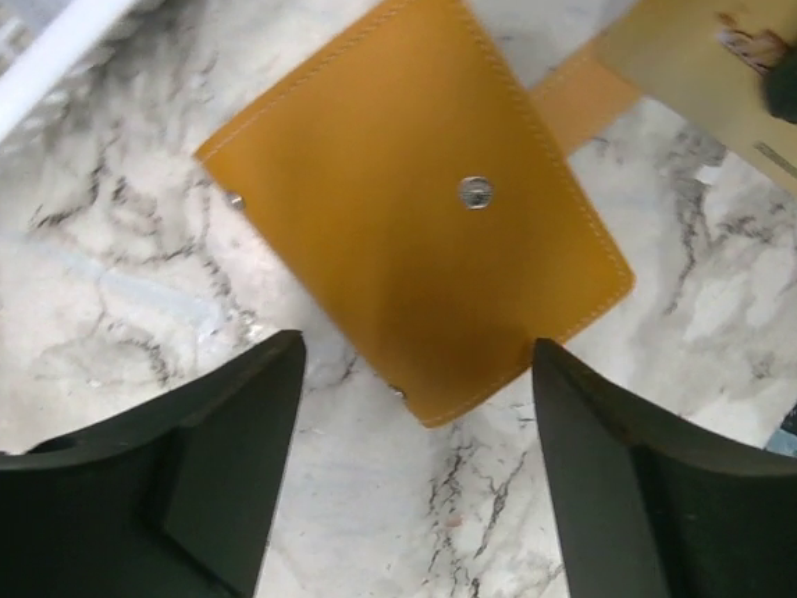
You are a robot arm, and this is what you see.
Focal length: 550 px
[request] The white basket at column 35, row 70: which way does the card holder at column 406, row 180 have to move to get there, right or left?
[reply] left
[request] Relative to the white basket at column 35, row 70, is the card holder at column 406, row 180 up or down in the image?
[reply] down
